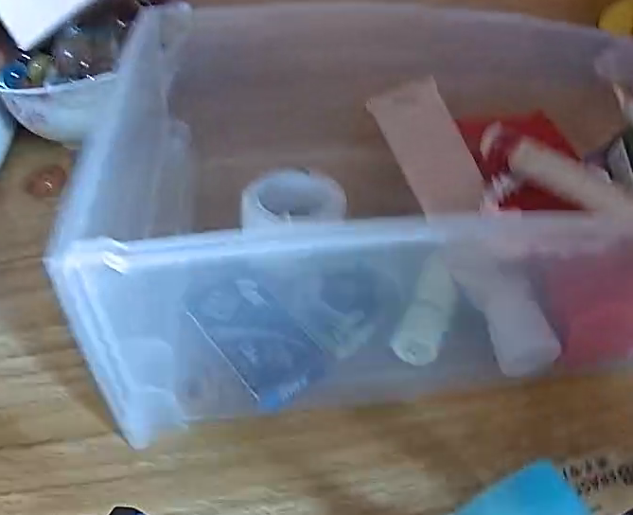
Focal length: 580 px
(1) Tell me the distance from the camera to the spot at pixel (556, 240). Answer in cm.
Solution: 13.3 centimeters
(2) Tell me the distance from the camera to the spot at pixel (627, 53). Answer in cm.
Solution: 26.5 centimeters
(3) Tell me the distance from the camera to the spot at pixel (485, 363). Answer in cm.
Solution: 17.2 centimeters
(4) Tell me the distance from the camera to the spot at pixel (360, 388). Answer in cm.
Solution: 17.2 centimeters
(5) Tell me the distance from the camera to the spot at pixel (246, 145). Answer in cm.
Solution: 28.0 centimeters
